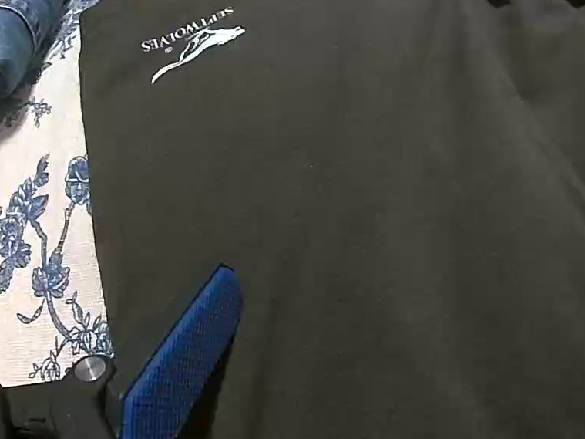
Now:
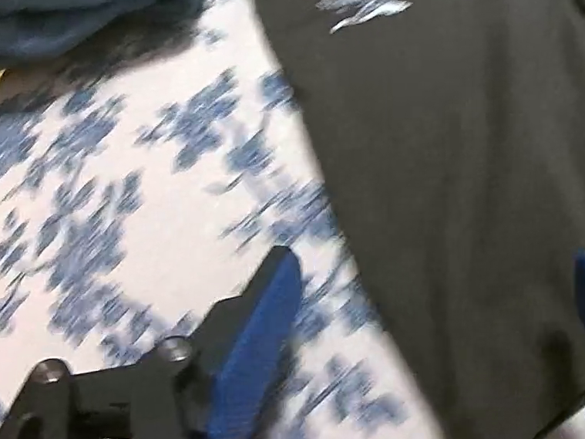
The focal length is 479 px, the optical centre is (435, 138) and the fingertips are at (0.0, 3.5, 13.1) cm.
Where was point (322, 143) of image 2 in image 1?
[119, 252]
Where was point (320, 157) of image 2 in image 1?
[112, 277]
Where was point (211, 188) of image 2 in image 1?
[22, 316]
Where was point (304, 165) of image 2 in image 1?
[98, 287]
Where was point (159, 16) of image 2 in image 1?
out of view
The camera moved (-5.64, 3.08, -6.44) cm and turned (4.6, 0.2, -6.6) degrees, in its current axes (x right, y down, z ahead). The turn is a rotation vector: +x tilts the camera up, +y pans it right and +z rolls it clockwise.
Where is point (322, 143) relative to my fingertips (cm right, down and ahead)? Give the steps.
Match in image 1: (119, 252)
Lens distortion: too large to triangulate
Depth by eye: about 17.6 cm
Right of the camera = (x - centre x) * depth / focal length = (322 - 435) * 17.6 / 479 = -4.2 cm
Down from the camera = (y - centre y) * depth / focal length = (143 - 138) * 17.6 / 479 = 0.2 cm
From the fingertips = (right, down, depth) - fingertips = (-4.2, 0.2, 17.6) - (0.0, 3.5, 13.1) = (-4.2, -3.3, 4.5) cm
Is that point where the fingertips would close? no
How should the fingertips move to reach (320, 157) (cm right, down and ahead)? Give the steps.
Match in image 1: (112, 277)
Lens distortion: too large to triangulate
Depth by eye: about 17.1 cm
Right of the camera = (x - centre x) * depth / focal length = (320 - 435) * 17.1 / 479 = -4.1 cm
Down from the camera = (y - centre y) * depth / focal length = (157 - 138) * 17.1 / 479 = 0.7 cm
From the fingertips = (right, down, depth) - fingertips = (-4.1, 0.7, 17.1) - (0.0, 3.5, 13.1) = (-4.1, -2.8, 4.0) cm
Is that point where the fingertips would close? no
